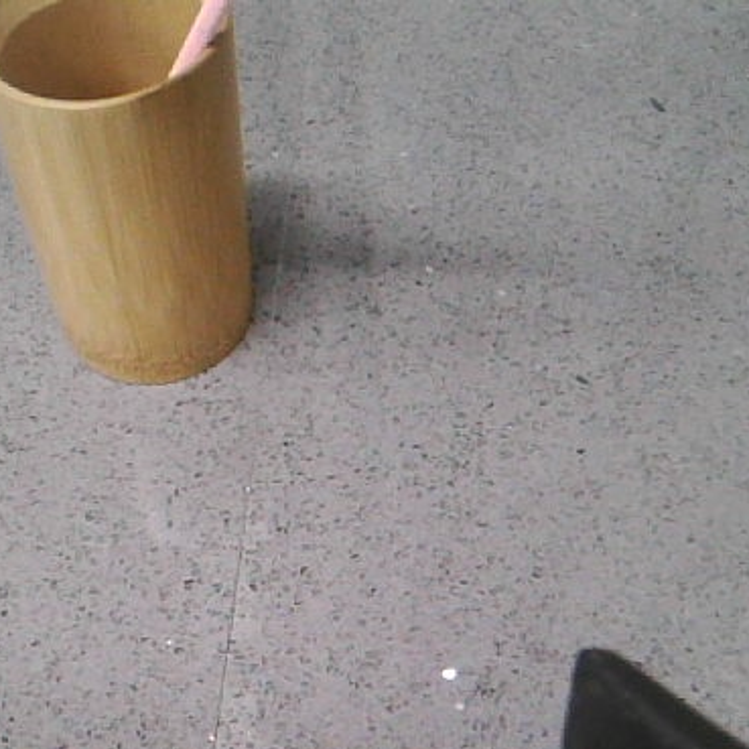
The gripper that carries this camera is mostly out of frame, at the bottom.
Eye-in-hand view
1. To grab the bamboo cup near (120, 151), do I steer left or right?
left
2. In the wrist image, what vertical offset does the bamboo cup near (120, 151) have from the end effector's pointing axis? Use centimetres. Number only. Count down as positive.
-5.5
